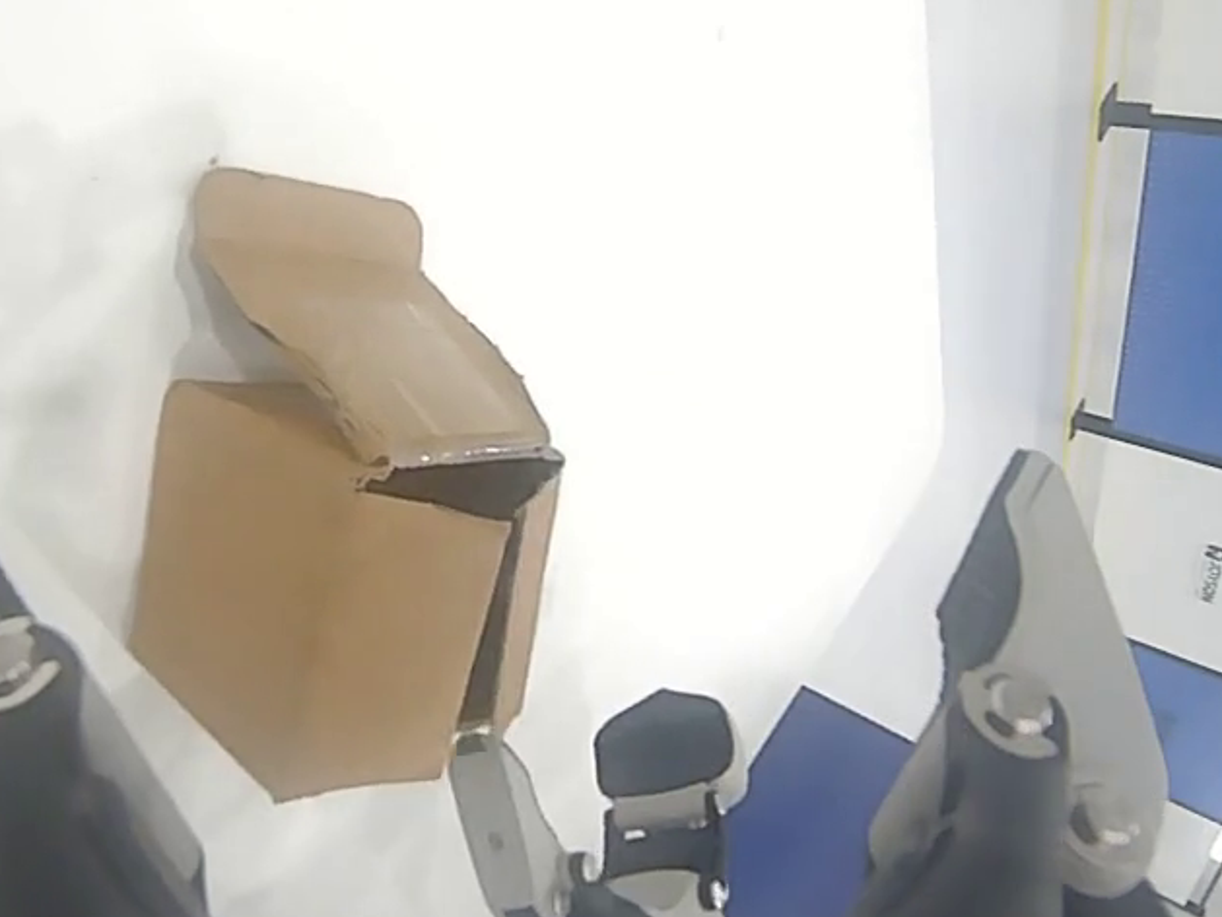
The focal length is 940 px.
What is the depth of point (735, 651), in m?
0.583
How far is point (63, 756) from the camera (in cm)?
7.8
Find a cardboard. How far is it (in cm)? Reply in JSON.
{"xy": [344, 543], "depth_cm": 20.7}
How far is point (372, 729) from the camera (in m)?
0.230
